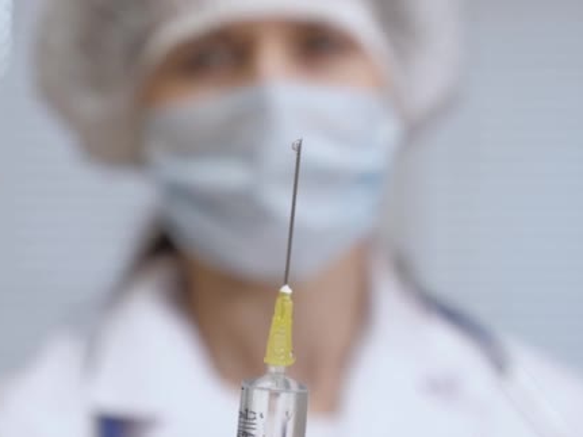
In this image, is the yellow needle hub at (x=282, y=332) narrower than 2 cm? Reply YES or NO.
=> YES
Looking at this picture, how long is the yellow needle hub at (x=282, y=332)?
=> 2.5 cm
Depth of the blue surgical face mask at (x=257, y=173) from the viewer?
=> 67.0 cm
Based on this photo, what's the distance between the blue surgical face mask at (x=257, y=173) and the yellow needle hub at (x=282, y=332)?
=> 25.0 cm
